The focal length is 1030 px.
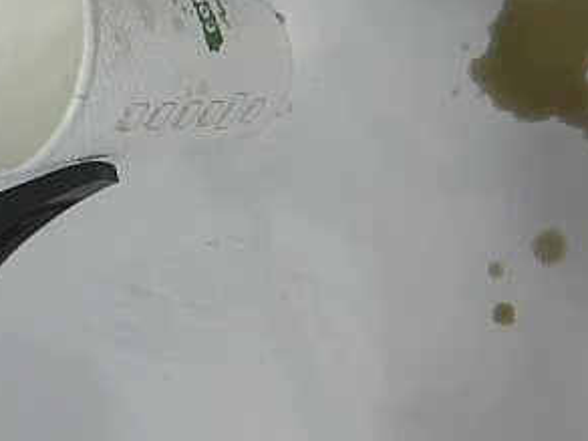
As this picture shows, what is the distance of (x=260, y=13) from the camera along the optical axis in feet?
1.23

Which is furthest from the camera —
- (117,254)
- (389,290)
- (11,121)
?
(117,254)

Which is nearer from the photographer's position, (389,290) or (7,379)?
(389,290)

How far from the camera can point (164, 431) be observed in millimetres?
428

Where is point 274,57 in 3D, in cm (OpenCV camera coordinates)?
(-0.7, -5.9, 37.5)

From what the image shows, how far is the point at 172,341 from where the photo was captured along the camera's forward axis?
42.7 cm

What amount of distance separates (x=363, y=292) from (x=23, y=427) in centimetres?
20.0

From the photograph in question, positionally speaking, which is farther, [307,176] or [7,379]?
[7,379]

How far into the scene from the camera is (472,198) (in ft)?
1.13

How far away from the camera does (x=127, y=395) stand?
44.1 cm

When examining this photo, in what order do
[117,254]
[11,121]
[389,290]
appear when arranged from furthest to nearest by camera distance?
[117,254]
[389,290]
[11,121]

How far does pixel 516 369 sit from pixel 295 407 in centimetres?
9.3

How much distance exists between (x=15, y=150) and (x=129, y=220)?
151 millimetres

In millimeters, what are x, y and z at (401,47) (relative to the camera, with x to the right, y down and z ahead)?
(37, -59, 358)

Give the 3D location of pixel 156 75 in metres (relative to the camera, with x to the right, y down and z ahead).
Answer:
(-0.041, -0.043, 0.310)

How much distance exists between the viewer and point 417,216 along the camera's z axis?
35.7 cm

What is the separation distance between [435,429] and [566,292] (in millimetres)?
68

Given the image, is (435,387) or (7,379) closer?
(435,387)

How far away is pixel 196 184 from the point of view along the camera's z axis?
0.42m

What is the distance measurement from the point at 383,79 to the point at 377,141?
22 mm

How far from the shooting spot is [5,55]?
12.24 inches

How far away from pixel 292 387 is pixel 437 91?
0.12m

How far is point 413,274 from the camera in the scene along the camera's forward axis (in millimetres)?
358
